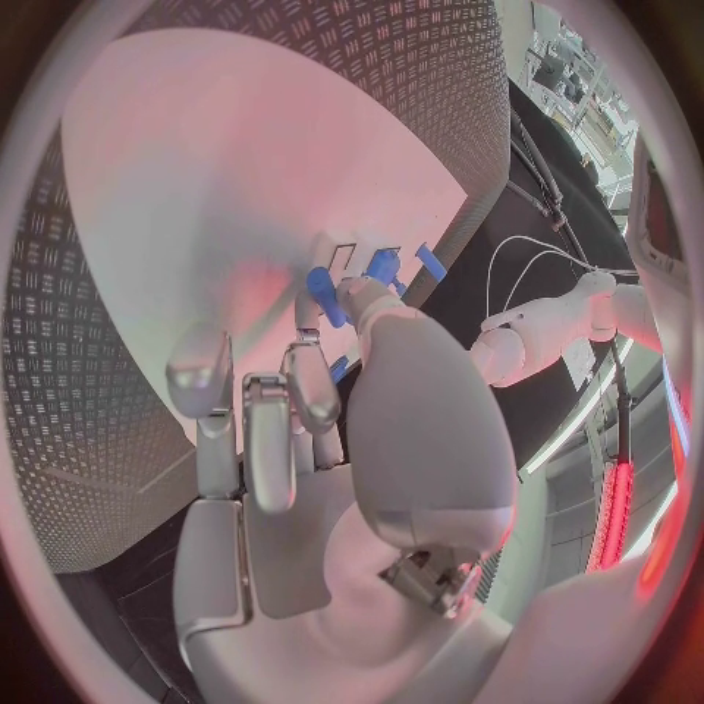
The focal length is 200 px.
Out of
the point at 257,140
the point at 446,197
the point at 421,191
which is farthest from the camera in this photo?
the point at 446,197

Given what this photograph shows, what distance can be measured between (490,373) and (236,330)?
36.6 centimetres

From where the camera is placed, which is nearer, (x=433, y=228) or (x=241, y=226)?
(x=241, y=226)

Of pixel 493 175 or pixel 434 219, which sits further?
pixel 493 175

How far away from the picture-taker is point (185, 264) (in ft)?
0.204

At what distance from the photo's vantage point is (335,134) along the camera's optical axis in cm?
6.8

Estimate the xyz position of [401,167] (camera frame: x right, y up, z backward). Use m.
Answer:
(0.038, 0.100, -0.110)

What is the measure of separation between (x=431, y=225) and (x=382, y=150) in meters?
0.158

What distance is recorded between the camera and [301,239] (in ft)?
0.335

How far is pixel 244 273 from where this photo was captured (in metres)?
0.090

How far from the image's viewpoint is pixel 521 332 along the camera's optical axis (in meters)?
0.281

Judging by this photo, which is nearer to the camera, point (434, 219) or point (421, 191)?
point (421, 191)

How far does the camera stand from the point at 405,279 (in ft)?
0.958

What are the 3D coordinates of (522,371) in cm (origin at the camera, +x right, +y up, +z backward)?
(32.3, -2.9, -27.6)

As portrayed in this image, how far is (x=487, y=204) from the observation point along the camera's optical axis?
1.262 ft

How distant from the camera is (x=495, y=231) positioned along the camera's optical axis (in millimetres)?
516

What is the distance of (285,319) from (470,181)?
29.0 cm

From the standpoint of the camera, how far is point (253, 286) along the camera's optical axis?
0.328 feet

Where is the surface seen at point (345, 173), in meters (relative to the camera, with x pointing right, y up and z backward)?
(0.000, 0.075, -0.088)

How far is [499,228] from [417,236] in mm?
573

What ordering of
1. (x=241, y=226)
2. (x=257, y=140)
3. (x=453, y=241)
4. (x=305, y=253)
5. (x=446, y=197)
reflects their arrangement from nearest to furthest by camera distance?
(x=257, y=140) < (x=241, y=226) < (x=305, y=253) < (x=446, y=197) < (x=453, y=241)

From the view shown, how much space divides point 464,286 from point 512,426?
0.702 meters
